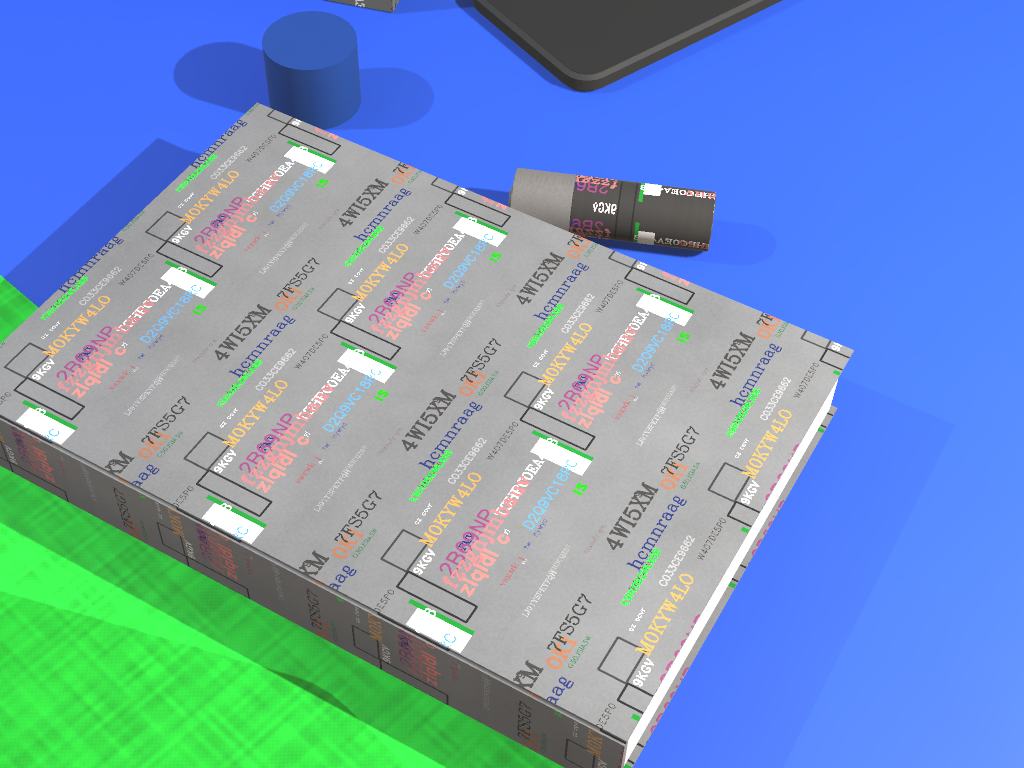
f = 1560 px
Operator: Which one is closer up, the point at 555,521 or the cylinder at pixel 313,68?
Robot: The point at 555,521 is closer.
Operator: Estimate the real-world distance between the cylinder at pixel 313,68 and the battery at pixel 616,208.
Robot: Somewhere around 0.12m.
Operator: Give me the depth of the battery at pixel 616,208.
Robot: Roughly 0.54m.
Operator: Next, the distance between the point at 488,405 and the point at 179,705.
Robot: approx 0.12m
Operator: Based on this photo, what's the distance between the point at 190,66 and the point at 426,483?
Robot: That's roughly 0.25m.
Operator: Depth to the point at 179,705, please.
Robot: Its depth is about 0.43m.
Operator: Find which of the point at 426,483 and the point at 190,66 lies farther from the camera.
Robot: The more distant is the point at 190,66.
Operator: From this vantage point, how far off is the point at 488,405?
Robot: Around 0.46m.
